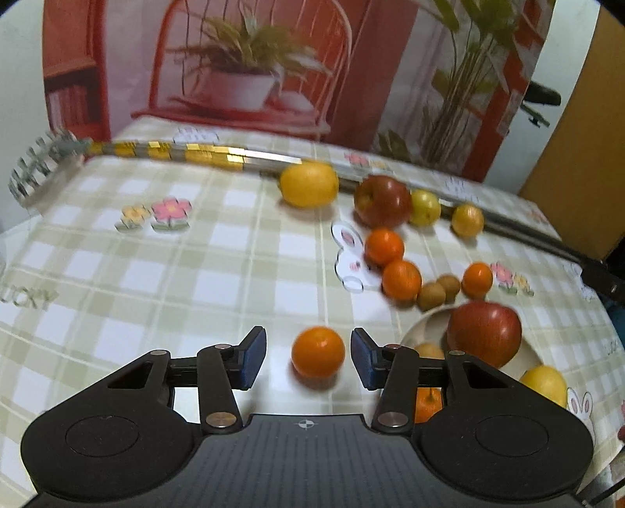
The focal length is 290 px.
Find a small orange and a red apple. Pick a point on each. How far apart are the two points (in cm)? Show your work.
Small orange: pixel (318, 351), depth ~ 17.1 cm
Red apple: pixel (484, 331), depth ~ 18.3 cm
Difference across the image ~ 12.5 cm
Depth difference = 18.3 - 17.1 = 1.2 cm
Total distance = sqrt(difference across the image**2 + depth difference**2) = sqrt(12.5**2 + 1.2**2) = 12.6 cm
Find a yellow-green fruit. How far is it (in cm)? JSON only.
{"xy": [425, 206], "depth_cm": 32.3}
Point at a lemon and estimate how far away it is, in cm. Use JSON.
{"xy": [543, 385], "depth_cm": 16.0}
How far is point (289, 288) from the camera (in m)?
0.243
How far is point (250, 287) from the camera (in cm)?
23.5
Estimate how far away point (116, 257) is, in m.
0.221
